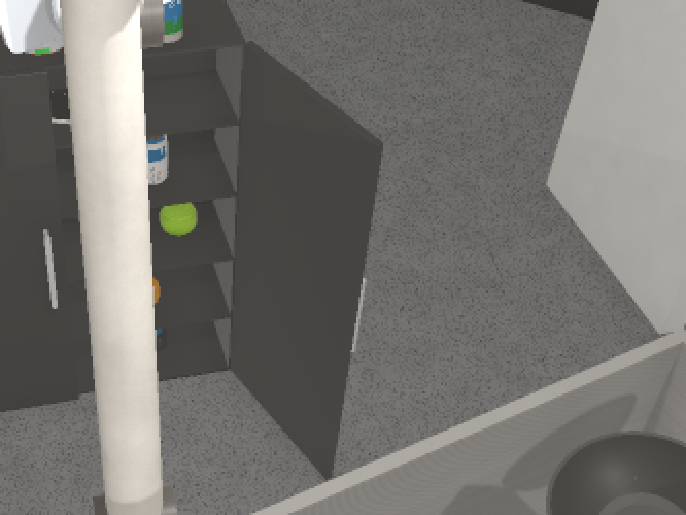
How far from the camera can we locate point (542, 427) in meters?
0.835

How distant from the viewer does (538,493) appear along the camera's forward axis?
91.4 centimetres

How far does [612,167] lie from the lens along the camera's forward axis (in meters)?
2.409

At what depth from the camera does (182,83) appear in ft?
5.892

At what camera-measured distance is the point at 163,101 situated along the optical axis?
68.99 inches

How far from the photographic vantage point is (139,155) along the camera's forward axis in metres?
0.579

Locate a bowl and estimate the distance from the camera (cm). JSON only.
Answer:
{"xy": [643, 513], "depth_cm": 82.3}
